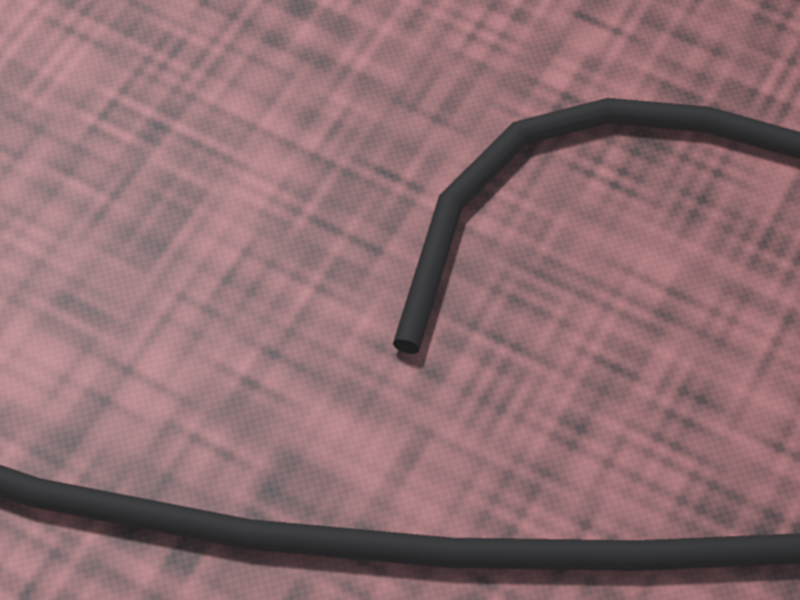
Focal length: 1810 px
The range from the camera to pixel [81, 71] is 438 millimetres.
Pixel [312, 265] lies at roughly 412 millimetres from the camera.
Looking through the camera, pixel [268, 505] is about 382 millimetres away.
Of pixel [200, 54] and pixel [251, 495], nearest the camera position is pixel [251, 495].
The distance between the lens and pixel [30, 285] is 408 millimetres.
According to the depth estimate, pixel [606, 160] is 427 millimetres from the camera.
